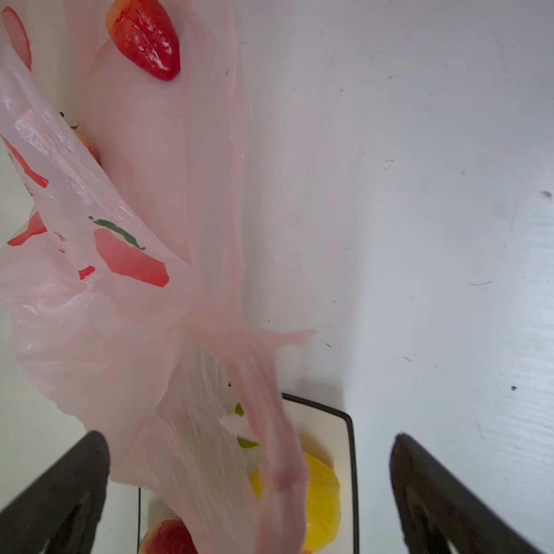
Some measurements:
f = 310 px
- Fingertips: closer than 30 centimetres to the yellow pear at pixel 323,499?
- Yes.
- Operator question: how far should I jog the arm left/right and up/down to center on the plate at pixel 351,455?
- 7.1 centimetres right and 11.1 centimetres down.
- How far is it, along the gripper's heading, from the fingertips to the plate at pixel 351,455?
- Approximately 7.7 centimetres.
